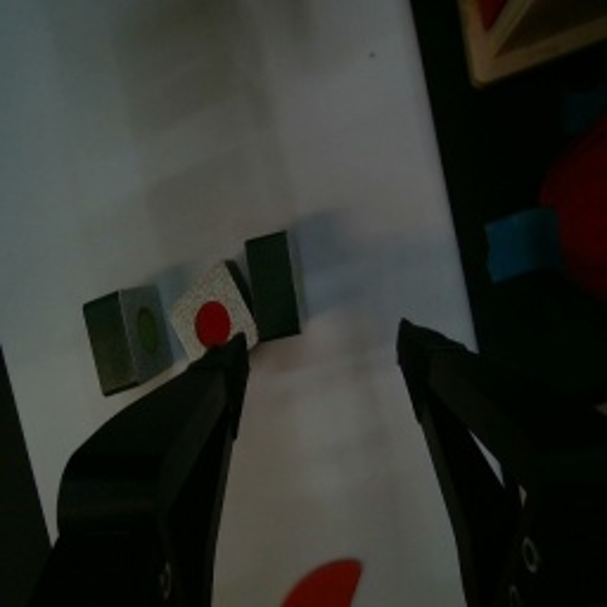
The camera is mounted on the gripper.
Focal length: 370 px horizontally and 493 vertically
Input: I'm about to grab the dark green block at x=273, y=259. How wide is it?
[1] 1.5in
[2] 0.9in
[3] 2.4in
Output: [2]
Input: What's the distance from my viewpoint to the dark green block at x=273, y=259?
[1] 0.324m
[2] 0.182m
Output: [2]
